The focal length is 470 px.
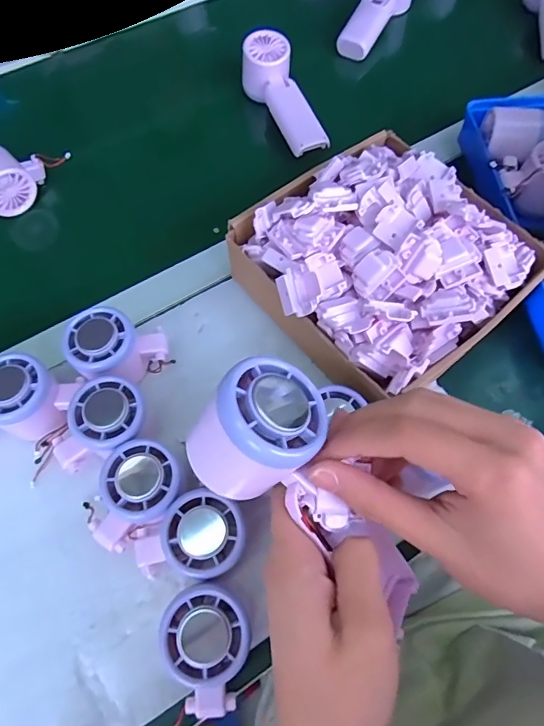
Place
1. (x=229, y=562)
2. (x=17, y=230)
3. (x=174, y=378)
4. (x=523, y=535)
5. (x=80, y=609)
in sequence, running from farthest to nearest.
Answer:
(x=17, y=230)
(x=174, y=378)
(x=80, y=609)
(x=229, y=562)
(x=523, y=535)

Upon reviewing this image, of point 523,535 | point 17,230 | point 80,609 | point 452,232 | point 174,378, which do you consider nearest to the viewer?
point 523,535

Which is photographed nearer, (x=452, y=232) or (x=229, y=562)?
(x=229, y=562)

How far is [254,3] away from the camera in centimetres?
81.5

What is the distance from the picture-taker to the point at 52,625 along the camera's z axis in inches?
13.00

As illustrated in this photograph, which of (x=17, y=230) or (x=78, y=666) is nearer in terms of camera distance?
(x=78, y=666)

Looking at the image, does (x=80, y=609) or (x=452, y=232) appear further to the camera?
(x=452, y=232)

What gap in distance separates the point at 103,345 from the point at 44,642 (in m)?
0.213

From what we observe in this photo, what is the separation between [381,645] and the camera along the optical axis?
205 mm

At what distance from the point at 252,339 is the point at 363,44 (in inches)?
17.52

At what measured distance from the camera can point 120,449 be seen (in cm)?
32.9

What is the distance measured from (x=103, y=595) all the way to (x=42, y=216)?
402mm

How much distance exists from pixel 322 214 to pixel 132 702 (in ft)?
1.222

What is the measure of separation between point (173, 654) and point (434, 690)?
0.747ft

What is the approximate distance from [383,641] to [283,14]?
958 mm

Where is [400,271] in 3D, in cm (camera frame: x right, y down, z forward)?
(9.8, -7.0, 35.9)

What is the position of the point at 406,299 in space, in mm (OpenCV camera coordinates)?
(104, -49, 363)

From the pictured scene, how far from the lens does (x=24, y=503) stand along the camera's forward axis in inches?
14.28

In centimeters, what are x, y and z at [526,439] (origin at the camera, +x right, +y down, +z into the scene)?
(10.8, 3.3, 19.9)

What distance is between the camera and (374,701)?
0.199m

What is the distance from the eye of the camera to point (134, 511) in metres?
0.318

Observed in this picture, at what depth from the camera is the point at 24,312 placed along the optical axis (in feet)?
3.029

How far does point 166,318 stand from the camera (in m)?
0.428
